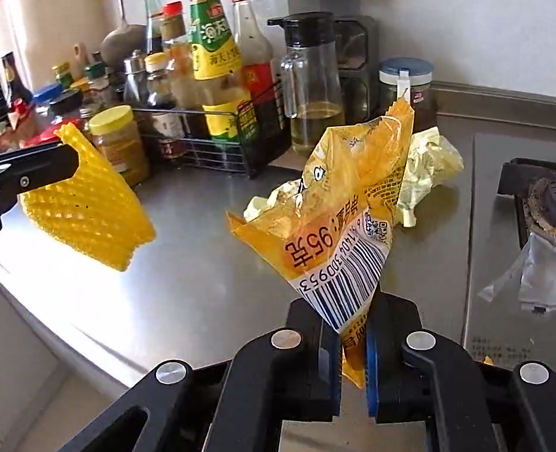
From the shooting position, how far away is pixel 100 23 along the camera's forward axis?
64.3cm

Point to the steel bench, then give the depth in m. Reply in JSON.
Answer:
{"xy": [205, 295], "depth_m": 0.348}

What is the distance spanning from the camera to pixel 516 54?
469 millimetres

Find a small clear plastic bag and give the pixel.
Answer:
(540,271)

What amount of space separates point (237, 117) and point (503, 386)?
434mm

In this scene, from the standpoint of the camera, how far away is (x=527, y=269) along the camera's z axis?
0.280 metres

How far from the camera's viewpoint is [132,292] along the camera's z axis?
14.32 inches

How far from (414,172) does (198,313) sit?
26.0cm

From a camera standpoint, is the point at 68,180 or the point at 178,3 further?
the point at 178,3

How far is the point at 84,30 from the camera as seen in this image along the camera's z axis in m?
0.622

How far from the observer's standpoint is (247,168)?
49.1 cm

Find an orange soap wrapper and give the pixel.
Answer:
(342, 217)

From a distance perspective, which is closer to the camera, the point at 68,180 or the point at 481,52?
the point at 68,180

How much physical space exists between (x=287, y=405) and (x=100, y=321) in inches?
12.89

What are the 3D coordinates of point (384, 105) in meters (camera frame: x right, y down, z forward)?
(0.165, -0.188, 0.536)

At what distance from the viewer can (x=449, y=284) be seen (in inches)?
12.07

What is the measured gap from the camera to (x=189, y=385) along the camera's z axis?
0.228 ft

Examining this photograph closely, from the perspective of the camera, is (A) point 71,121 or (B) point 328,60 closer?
(B) point 328,60

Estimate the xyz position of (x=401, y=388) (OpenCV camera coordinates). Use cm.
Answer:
(2.4, 3.5, 6.9)
